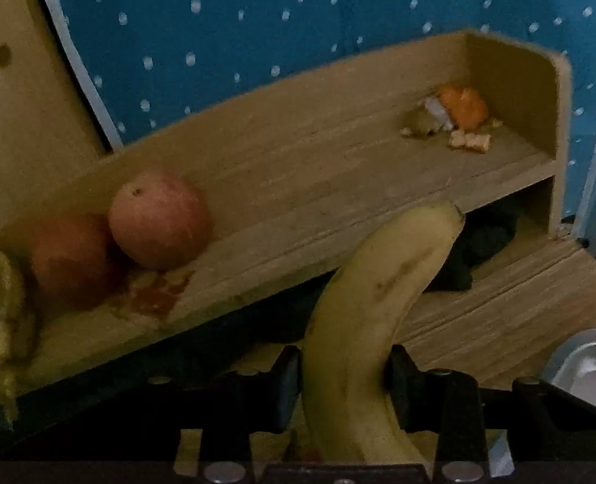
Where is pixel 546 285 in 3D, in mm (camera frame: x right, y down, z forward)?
(168, 28, 238)

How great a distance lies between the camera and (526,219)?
27.9 cm

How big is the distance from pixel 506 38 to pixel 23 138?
0.363 m

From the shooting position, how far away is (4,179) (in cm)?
26.5

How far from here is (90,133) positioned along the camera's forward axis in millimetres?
272

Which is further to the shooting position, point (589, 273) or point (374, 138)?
point (374, 138)

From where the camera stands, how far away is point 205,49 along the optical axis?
25.3cm

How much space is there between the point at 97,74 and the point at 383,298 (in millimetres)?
251

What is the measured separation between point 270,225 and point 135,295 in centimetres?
10.2

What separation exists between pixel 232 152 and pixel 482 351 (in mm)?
217

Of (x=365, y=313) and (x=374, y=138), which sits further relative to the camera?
(x=374, y=138)

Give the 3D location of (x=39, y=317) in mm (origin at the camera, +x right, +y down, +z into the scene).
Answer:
(-206, 56, 269)

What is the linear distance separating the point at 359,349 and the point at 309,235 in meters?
0.128

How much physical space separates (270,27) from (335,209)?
5.38 inches

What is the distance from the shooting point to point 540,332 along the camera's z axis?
0.215m

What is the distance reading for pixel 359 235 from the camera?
0.233 meters

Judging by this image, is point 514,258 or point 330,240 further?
point 514,258

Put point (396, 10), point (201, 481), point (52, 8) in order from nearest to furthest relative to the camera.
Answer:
point (201, 481)
point (52, 8)
point (396, 10)

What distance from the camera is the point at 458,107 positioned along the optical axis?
0.277 m

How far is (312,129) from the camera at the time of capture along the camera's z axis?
294mm

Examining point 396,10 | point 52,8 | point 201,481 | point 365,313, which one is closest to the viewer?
point 201,481

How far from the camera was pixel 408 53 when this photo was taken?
0.905 ft

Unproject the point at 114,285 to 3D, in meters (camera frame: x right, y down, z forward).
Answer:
(-0.127, 0.028, 0.258)
